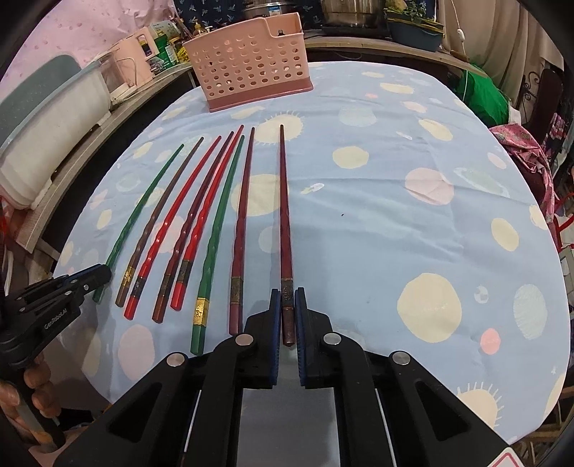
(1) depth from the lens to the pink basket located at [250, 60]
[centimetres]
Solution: Approximately 25.5 centimetres.
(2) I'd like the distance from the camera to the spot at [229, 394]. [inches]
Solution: Approximately 1.8 inches.
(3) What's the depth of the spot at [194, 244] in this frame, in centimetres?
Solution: Approximately 17.1 centimetres.
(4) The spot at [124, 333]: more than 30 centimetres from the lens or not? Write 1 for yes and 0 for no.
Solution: 0
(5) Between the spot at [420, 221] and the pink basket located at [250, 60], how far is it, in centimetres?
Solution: Approximately 32.5 centimetres.
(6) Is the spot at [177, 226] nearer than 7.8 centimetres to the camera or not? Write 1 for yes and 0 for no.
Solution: 0
